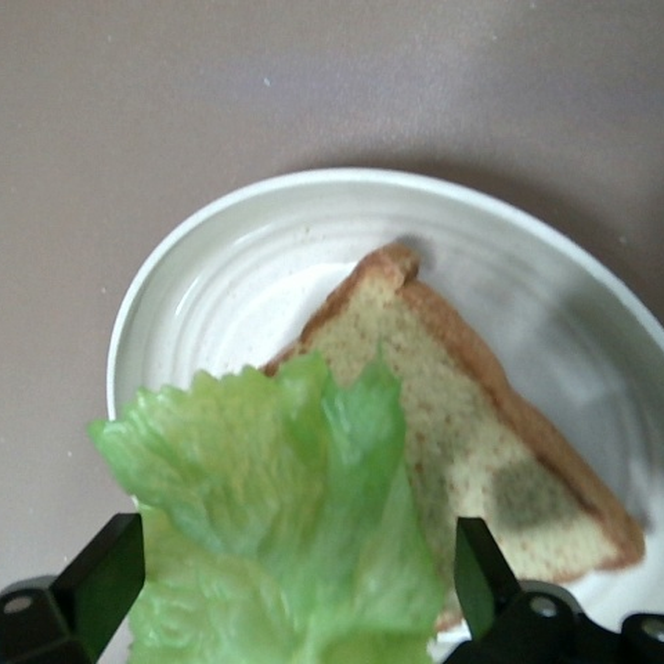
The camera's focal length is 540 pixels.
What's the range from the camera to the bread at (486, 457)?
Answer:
The camera is 15.7 centimeters from the bread.
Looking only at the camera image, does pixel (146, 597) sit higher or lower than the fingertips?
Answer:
Pixel (146, 597) is lower in the camera image.
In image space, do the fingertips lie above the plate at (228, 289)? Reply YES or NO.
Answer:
NO.
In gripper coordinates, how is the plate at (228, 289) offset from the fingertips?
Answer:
It's 2.6 centimeters left, 7.2 centimeters up and 2.4 centimeters forward.
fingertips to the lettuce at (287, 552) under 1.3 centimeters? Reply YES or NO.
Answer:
NO.
